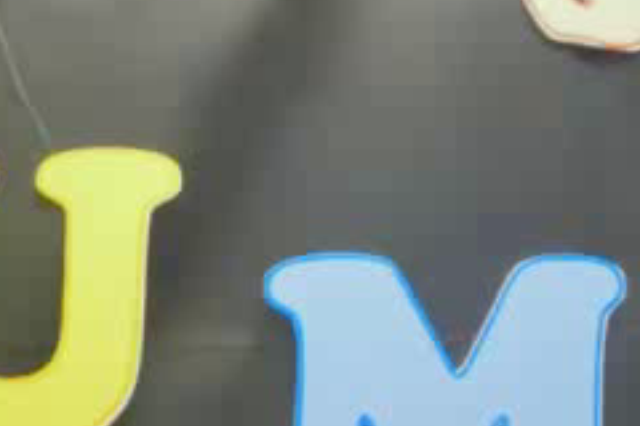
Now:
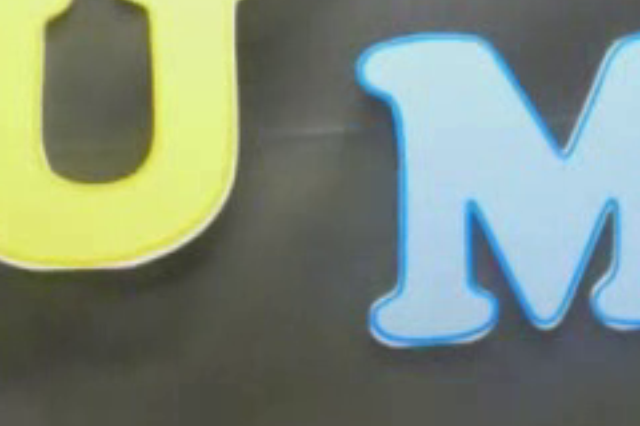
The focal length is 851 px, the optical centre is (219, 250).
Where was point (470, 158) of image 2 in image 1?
[367, 373]
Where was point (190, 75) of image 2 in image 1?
[101, 281]
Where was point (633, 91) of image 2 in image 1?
[531, 313]
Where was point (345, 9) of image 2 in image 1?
[259, 219]
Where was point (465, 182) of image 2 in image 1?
[360, 397]
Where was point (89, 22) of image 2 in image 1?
[8, 213]
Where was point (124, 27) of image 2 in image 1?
[41, 223]
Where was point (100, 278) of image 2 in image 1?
out of view
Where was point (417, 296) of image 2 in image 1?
out of view
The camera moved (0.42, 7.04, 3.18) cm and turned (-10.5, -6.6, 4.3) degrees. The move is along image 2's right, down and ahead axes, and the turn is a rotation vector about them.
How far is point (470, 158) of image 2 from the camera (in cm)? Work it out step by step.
Same point in image 1: (367, 373)
Lens distortion: too large to triangulate
Estimated depth ≈ 80.4 cm
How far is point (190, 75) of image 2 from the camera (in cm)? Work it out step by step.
Same point in image 1: (101, 281)
Lens distortion: too large to triangulate
Estimated depth ≈ 81.7 cm
